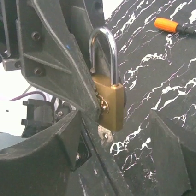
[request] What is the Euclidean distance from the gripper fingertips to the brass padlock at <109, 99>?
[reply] 2.7 cm
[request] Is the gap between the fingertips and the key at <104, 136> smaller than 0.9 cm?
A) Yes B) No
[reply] B
